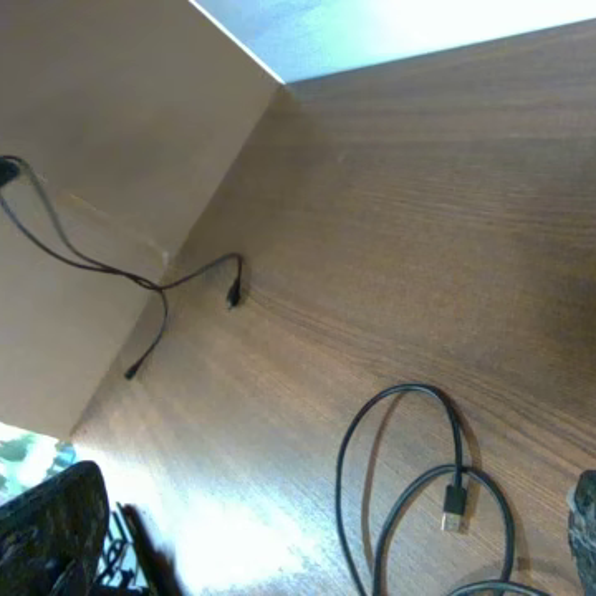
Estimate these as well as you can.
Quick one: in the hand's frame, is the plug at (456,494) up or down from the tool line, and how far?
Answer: 0.225 m down
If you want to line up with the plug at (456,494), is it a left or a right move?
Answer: Right
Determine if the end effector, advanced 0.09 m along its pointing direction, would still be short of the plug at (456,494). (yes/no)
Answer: Yes
